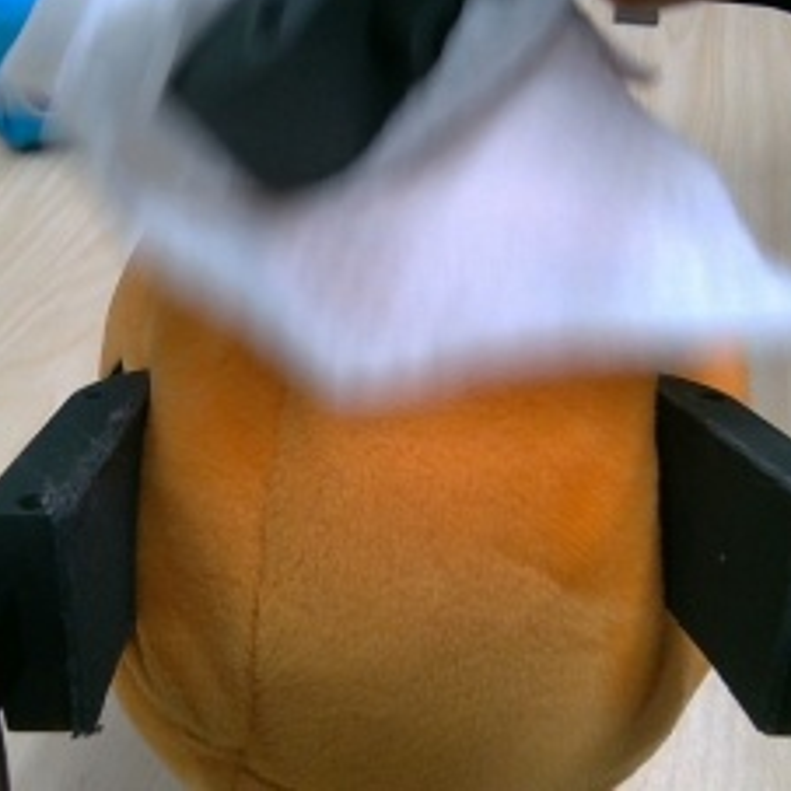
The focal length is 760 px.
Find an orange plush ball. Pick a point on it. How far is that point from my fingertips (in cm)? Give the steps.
Where the fingertips would meet: pixel (390, 421), depth ~ 11.4 cm
Orange plush ball: pixel (390, 565), depth ~ 7.1 cm
Forward = object depth - fingertip depth = 7.1 - 11.4 = -4.3 cm
Right of the fingertips ~ -0.4 cm
Down from the fingertips ~ 1.1 cm
Straight-line distance = sqrt(forward**2 + right**2 + down**2) = sqrt((-4.3)**2 + (-0.4)**2 + 1.1**2) = 4.5 cm
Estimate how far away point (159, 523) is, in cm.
8.1
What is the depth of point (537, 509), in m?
0.07
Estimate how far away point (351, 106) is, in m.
0.08
